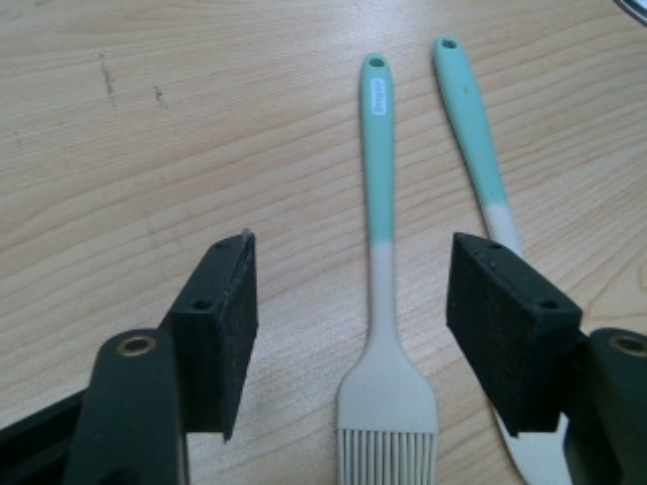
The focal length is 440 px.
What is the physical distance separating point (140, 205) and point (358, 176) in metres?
0.09

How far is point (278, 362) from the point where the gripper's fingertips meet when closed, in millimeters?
53

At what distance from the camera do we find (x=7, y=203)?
173mm

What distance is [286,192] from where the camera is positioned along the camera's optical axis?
183 mm

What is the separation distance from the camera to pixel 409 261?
0.17 metres

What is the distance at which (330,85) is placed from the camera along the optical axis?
21.6 centimetres

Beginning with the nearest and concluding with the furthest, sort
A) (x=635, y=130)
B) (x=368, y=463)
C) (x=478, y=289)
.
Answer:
(x=478, y=289) < (x=368, y=463) < (x=635, y=130)

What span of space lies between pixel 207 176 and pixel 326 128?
5.9 centimetres

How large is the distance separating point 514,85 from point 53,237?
22.3 cm

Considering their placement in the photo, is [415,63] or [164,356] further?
[415,63]

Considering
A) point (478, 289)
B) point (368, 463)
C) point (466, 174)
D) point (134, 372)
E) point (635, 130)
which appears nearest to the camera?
point (134, 372)

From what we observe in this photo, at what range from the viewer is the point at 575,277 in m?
0.17

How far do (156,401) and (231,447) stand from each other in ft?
0.30

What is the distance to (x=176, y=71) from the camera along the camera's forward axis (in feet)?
0.70

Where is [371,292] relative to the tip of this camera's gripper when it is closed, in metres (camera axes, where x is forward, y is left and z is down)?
(0.048, -0.012, 0.011)

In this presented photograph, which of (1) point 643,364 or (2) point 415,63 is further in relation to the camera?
(2) point 415,63

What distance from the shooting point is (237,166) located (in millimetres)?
188

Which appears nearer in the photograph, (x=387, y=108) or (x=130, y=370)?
(x=130, y=370)

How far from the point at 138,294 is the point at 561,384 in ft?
0.45

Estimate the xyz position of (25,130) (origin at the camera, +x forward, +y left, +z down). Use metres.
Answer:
(0.191, 0.134, -0.050)

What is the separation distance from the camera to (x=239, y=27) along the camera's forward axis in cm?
23.3

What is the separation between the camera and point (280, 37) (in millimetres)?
231

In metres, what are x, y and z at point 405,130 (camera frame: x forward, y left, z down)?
(0.205, -0.038, -0.052)

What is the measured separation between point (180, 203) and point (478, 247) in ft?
0.41

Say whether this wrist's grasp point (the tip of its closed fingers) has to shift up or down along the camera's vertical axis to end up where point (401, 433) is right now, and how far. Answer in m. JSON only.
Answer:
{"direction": "down", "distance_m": 0.051}

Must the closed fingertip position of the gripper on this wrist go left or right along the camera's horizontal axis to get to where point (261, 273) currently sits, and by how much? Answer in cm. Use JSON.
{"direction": "left", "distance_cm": 2.9}

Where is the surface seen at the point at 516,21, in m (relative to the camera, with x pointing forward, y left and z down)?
(0.250, -0.109, -0.125)
